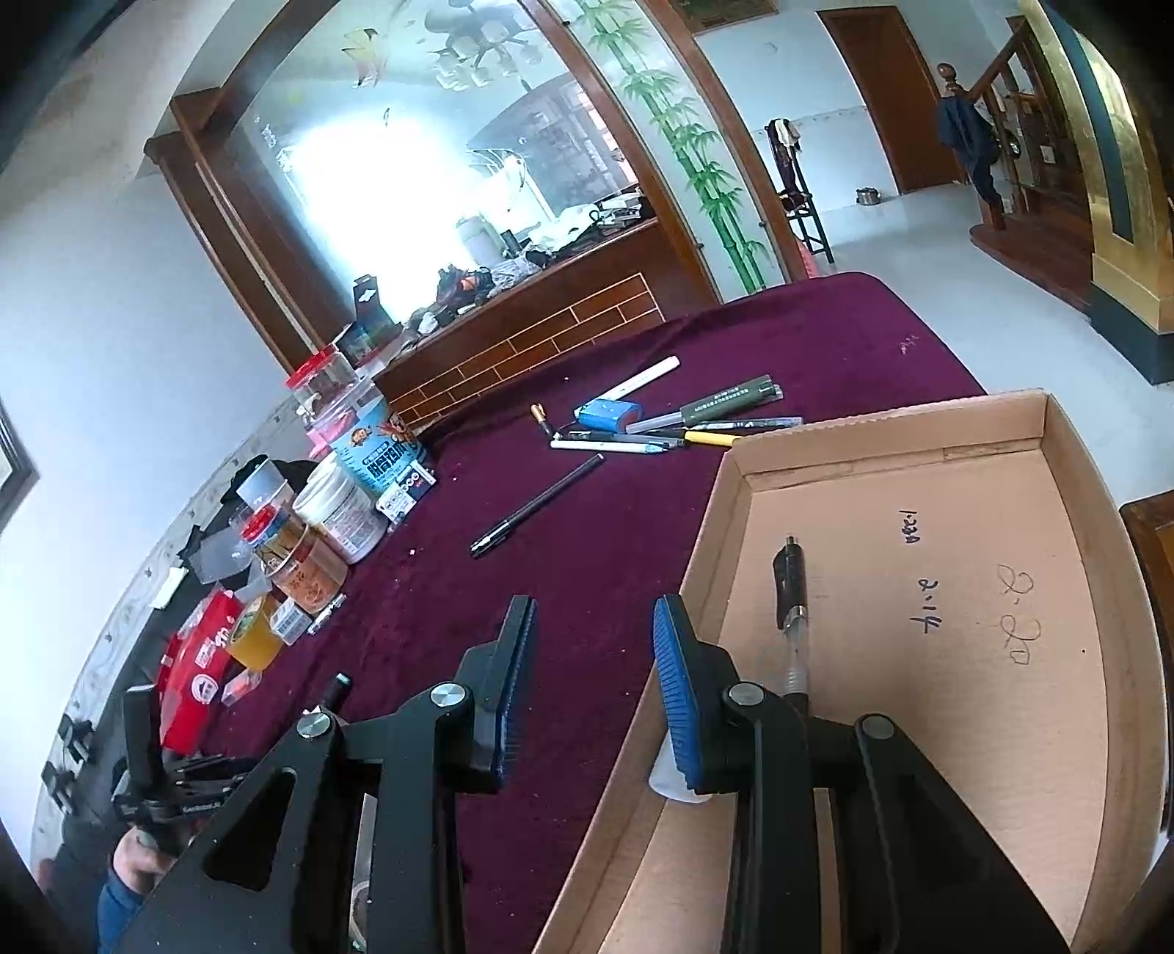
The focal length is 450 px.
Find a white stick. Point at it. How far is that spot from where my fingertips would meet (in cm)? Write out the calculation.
Where the fingertips would meet: pixel (593, 620), depth ≈ 12.9 cm
White stick: pixel (666, 365), depth ≈ 46.3 cm
Forward = object depth - fingertip depth = 46.3 - 12.9 = 33.4 cm
Right of the fingertips ≈ 8.1 cm
Down from the fingertips ≈ -17.6 cm
Distance = sqrt(forward^2 + right^2 + down^2) = sqrt(33.4^2 + 8.1^2 + (-17.6)^2) = 38.6 cm
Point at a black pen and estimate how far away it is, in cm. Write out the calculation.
Pixel: (585, 468)
Edge pixels: (471, 555), (602, 455)
Size in the image = sqrt((602 - 471)^2 + (555 - 455)^2) = 165 px
Actual size ≈ 14.4 cm
Depth = focal length * actual size / size in the image = 450 * 14.4 / 165 = 39.3 cm
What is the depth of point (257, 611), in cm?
45.3
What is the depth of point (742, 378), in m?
0.38
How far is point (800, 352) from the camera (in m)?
0.37
